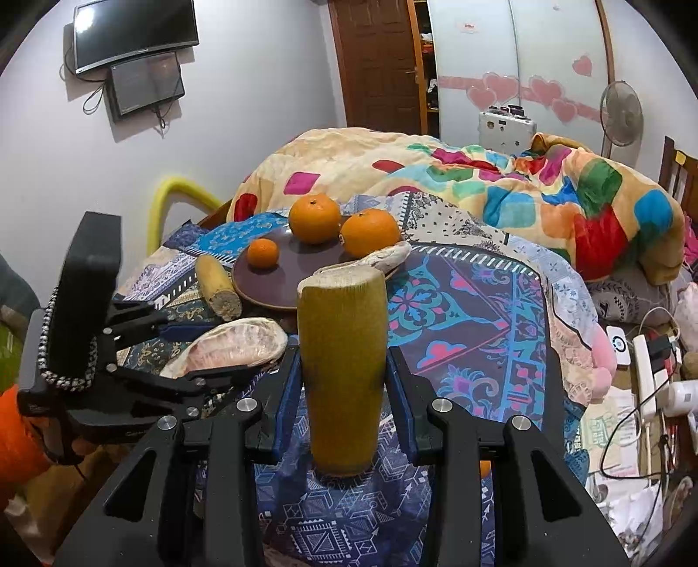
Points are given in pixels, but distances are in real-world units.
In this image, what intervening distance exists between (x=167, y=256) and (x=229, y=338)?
21.62 inches

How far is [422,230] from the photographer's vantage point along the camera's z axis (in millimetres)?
429

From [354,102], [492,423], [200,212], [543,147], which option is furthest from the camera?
[354,102]

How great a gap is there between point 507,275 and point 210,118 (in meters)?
1.644

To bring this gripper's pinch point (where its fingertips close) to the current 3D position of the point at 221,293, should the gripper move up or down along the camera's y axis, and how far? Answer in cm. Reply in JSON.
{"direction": "up", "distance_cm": 3.3}

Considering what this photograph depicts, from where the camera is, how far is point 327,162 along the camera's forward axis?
70.5 centimetres

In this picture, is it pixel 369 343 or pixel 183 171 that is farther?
pixel 183 171

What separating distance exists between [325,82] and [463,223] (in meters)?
2.591

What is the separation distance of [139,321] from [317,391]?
0.519 ft

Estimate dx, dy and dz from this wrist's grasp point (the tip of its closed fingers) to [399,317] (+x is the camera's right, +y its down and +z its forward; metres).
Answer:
(0.049, -0.012, 0.101)

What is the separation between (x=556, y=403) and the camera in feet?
0.459

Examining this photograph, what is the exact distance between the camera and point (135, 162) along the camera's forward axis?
884 mm

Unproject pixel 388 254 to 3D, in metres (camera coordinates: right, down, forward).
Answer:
(0.042, -0.032, 0.237)

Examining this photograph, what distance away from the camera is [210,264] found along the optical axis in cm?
28.5

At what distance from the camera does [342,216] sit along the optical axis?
368mm

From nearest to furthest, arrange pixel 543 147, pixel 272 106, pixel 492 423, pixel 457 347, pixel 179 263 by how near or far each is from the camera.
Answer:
pixel 492 423, pixel 457 347, pixel 179 263, pixel 543 147, pixel 272 106

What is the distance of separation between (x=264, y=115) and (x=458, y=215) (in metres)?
1.746

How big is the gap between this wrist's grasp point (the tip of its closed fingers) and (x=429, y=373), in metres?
0.087

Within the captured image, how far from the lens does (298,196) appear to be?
2.064 ft

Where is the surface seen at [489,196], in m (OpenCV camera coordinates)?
(0.310, -0.195, 0.479)

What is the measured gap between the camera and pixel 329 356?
0.100m

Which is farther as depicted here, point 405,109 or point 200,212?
point 405,109

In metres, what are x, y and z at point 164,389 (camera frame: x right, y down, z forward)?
(-0.107, 0.060, 0.129)

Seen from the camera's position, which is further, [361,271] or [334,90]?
[334,90]

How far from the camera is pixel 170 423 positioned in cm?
6.3

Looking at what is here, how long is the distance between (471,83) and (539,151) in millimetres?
1090

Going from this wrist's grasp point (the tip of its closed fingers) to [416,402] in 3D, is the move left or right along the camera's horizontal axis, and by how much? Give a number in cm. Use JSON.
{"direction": "right", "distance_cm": 2.3}
